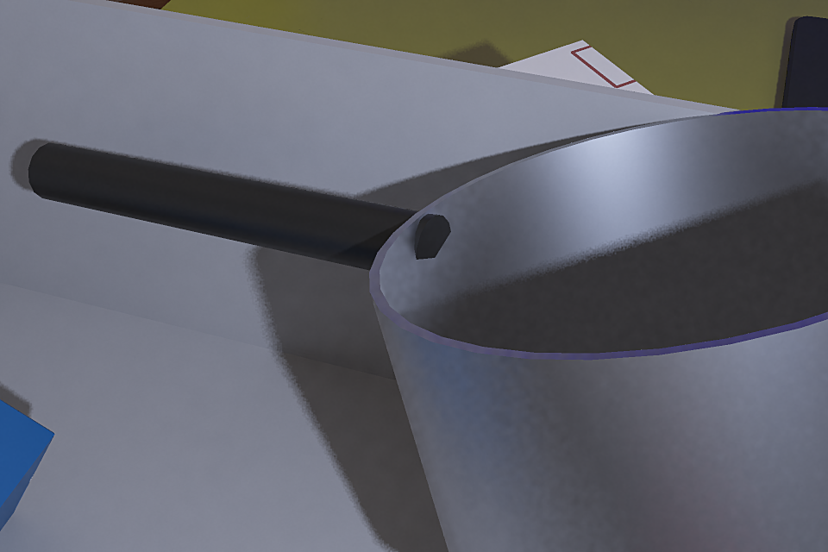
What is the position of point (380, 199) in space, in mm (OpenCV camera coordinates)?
(-13, -30, 481)

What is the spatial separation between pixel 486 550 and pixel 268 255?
23.3cm

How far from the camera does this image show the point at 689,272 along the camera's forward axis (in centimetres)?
42.8

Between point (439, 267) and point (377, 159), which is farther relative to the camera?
point (377, 159)

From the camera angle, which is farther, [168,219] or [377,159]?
[377,159]

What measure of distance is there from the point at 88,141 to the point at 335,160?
11.4 centimetres

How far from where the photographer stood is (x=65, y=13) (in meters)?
0.474

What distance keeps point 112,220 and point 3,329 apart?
0.275ft

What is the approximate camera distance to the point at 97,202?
1.472ft

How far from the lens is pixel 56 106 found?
20.02 inches

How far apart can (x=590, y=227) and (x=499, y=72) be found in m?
0.062

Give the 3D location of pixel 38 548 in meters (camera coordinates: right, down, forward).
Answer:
(-0.147, 0.107, 0.483)

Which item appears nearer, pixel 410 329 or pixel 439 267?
pixel 410 329

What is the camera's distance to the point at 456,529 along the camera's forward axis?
0.332m

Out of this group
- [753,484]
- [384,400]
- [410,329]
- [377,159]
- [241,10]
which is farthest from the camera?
[241,10]

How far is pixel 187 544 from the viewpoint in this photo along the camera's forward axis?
1.584 ft

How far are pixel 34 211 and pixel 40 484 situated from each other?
0.416ft

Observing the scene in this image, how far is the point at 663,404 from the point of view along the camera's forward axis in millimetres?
266

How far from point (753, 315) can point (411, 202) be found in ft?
0.444

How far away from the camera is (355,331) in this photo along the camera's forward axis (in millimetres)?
535

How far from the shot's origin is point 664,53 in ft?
2.470

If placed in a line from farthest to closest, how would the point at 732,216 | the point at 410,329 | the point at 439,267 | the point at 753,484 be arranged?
the point at 732,216, the point at 439,267, the point at 410,329, the point at 753,484

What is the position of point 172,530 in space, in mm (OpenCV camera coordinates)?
(-96, 101, 488)
